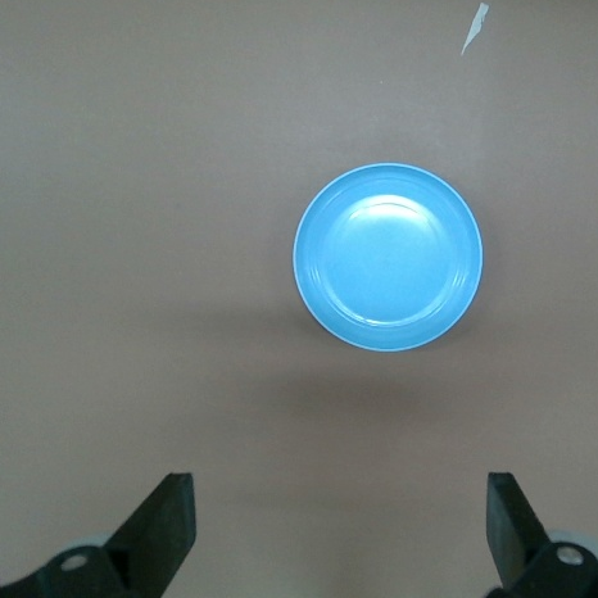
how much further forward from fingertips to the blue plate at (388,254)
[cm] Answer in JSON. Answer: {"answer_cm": 38.3}
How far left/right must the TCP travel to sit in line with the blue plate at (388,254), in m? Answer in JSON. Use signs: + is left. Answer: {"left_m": -0.025}
